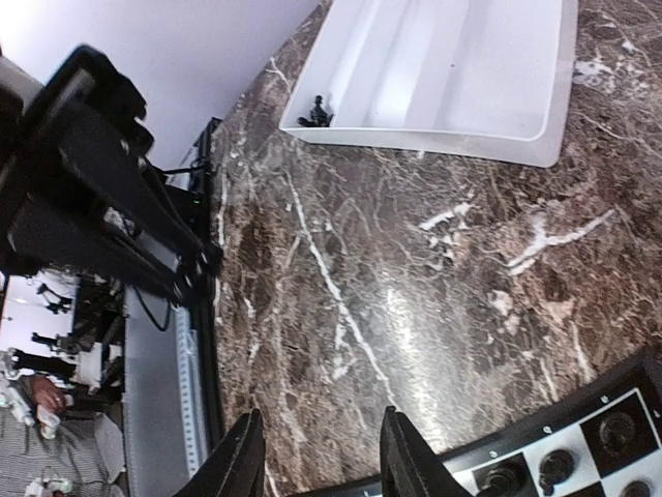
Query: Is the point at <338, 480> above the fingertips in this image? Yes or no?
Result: No.
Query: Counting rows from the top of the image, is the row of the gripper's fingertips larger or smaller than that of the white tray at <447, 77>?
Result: Larger.
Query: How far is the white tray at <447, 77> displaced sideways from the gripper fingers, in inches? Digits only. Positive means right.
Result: 3.8
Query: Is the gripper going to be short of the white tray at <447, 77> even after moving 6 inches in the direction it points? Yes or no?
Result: Yes.
